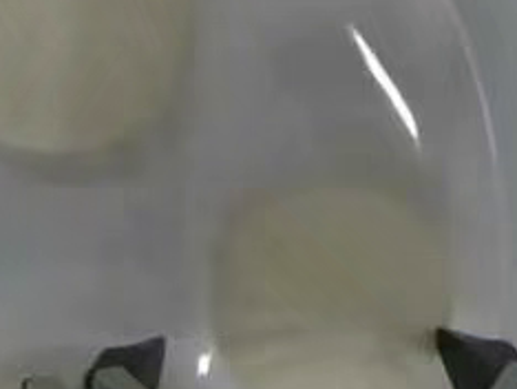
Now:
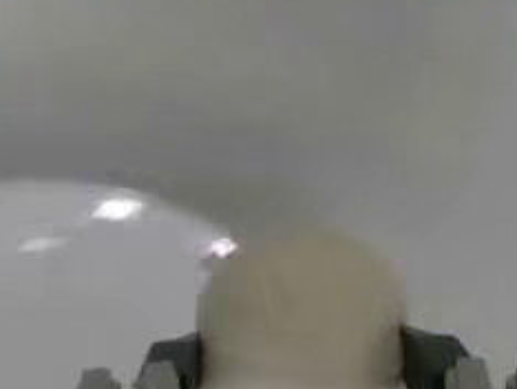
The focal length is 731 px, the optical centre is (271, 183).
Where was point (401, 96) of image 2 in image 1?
out of view
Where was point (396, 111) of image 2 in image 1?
out of view
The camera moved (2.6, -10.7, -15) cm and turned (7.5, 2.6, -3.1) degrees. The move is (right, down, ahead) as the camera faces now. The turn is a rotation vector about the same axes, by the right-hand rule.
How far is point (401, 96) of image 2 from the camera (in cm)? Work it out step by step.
In image 1: out of view, so can't triangulate
Estimated depth ≈ 44.5 cm
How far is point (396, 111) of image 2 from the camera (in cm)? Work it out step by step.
In image 1: out of view, so can't triangulate
Estimated depth ≈ 44.4 cm
